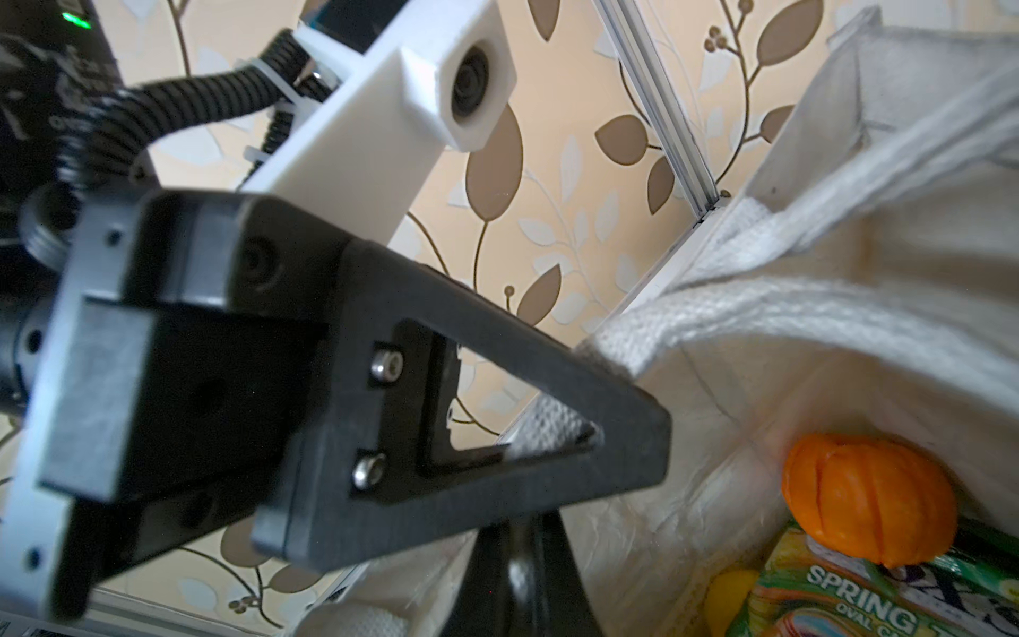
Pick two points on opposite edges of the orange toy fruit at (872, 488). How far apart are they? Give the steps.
True size: about 6.2 cm
Edges: (854, 556), (886, 440)
Size in the image = sqrt((886 - 854)^2 + (556 - 440)^2) = 120 px
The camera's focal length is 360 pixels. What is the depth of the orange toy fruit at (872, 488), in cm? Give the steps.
Distance = focal length * true size / size in the image = 360 * 6.2 / 120 = 18.6 cm
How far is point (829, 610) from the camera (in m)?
0.189
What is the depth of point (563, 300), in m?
0.605
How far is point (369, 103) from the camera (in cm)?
9.8
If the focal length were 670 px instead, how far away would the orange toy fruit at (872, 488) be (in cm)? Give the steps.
Distance = focal length * true size / size in the image = 670 * 6.2 / 120 = 34.6 cm
